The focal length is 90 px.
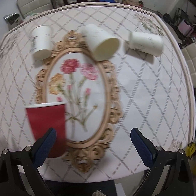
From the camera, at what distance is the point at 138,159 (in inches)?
7.69

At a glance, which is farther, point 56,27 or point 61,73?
point 56,27

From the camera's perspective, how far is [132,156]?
196 mm

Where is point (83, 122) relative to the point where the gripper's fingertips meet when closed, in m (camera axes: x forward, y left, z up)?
(0.074, 0.027, -0.012)

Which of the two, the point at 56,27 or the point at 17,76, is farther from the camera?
the point at 56,27

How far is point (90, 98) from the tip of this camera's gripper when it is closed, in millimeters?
92

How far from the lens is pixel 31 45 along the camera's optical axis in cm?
16.7

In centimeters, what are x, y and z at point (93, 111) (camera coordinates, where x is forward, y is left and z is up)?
(20.6, 0.9, -3.0)

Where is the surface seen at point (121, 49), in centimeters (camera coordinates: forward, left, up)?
(23.1, -6.6, 13.5)

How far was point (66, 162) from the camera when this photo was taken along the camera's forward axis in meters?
0.185

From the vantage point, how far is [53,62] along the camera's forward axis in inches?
8.49

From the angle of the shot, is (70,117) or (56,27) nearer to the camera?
(70,117)

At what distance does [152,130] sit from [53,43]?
37.3 cm

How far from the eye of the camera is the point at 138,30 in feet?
0.817

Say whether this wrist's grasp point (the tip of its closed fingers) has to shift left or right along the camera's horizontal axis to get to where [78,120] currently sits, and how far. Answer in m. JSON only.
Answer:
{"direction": "left", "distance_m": 0.038}

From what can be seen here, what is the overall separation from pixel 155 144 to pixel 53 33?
1.540 ft

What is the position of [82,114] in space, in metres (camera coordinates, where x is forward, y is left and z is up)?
(0.203, 0.034, -0.036)

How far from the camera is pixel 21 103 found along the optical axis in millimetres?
197

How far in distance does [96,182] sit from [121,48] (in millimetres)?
387

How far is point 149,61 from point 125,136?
22.5 cm

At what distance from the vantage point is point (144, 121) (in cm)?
21.0

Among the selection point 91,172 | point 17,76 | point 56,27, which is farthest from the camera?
point 56,27

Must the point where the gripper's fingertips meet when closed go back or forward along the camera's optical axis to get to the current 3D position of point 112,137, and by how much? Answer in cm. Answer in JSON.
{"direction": "forward", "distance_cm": 7.3}

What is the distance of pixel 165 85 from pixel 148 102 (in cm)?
9.2

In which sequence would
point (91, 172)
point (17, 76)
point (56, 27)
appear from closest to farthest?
1. point (91, 172)
2. point (17, 76)
3. point (56, 27)

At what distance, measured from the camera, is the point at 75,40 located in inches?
8.97

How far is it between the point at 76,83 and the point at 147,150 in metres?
0.192
